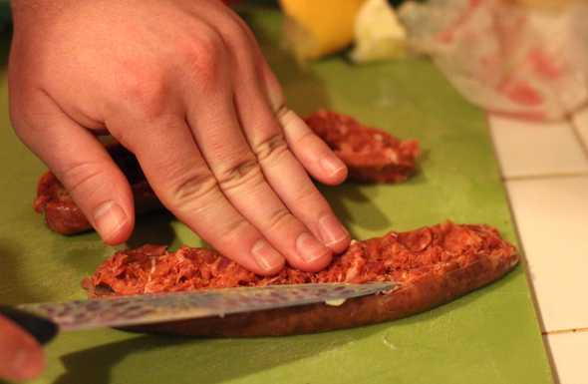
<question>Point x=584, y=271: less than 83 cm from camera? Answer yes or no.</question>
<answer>Yes</answer>
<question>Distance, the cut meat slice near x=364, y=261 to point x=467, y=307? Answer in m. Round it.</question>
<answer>~0.05 m</answer>
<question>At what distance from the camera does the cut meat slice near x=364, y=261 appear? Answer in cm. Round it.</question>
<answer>~40 cm</answer>
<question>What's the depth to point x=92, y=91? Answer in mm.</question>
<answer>~397 mm</answer>
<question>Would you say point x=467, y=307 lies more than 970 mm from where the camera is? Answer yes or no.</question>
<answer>No</answer>
